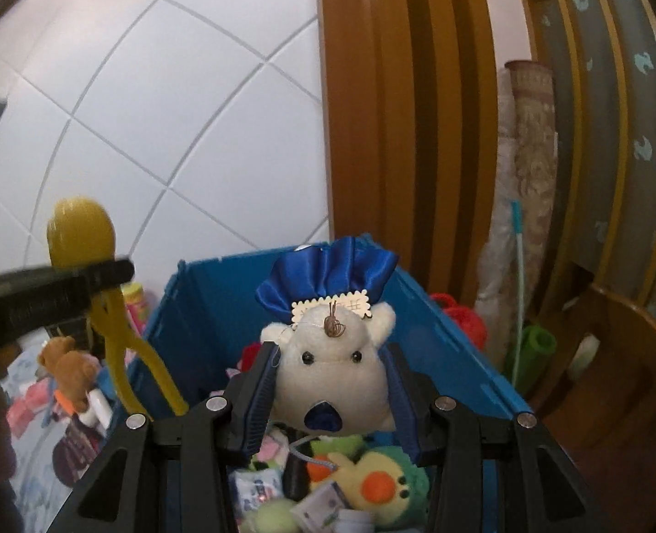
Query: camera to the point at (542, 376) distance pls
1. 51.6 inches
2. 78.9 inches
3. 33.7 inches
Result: 3.
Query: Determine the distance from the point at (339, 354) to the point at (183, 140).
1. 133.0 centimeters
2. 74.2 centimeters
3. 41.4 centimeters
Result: 2.
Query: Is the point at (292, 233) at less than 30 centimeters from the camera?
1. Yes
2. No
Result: 2.
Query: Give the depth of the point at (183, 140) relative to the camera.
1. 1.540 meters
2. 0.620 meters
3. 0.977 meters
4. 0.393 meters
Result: 2.
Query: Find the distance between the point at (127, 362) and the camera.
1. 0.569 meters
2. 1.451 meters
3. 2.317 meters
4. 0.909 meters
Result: 1.
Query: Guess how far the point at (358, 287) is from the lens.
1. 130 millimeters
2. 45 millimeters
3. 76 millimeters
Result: 1.
